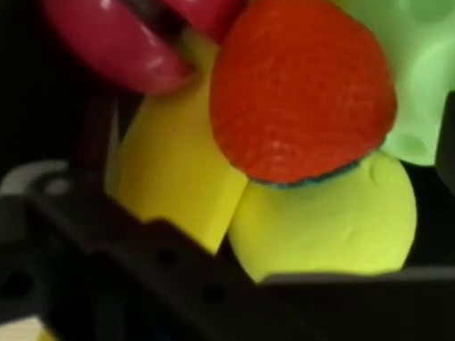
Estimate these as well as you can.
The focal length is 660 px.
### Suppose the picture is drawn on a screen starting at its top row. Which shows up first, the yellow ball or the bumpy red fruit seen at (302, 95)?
the bumpy red fruit

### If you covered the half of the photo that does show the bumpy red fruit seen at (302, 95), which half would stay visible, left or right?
left

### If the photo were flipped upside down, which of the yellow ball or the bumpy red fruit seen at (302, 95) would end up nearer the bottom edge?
the bumpy red fruit

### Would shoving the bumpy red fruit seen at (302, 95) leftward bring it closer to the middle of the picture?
yes

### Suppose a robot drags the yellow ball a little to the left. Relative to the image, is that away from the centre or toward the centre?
toward the centre

